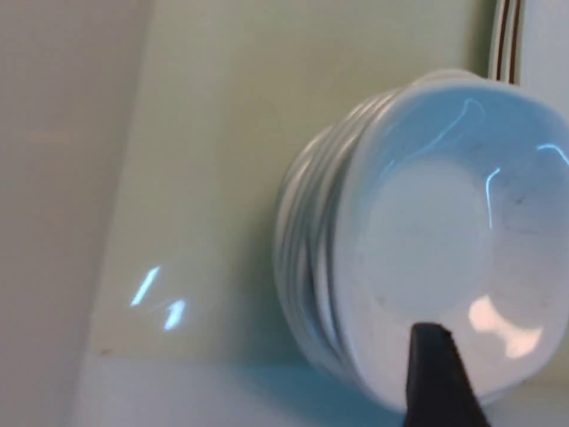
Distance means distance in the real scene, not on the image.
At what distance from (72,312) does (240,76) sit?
12.0 centimetres

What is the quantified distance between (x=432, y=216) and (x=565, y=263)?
66 mm

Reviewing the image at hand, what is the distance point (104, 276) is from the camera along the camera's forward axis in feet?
0.72

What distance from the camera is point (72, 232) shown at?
0.21 metres

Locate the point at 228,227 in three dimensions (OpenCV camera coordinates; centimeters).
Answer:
(-2.5, 0.6, 24.1)

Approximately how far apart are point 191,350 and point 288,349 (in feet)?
0.15

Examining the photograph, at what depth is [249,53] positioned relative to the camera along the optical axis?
0.24 meters

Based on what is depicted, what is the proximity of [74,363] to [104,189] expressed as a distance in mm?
69

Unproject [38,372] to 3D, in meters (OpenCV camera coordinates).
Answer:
(-0.093, 0.060, 0.212)

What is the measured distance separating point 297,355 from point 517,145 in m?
0.14

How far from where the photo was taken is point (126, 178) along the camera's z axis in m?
0.22

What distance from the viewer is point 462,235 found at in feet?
0.77

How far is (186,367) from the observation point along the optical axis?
23.3cm

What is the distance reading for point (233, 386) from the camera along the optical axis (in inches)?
9.52

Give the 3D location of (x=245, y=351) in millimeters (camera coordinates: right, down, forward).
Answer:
(-17, 62, 244)

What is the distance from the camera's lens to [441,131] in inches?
8.26

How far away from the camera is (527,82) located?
11.32 inches

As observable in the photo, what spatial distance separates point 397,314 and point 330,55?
0.417 feet
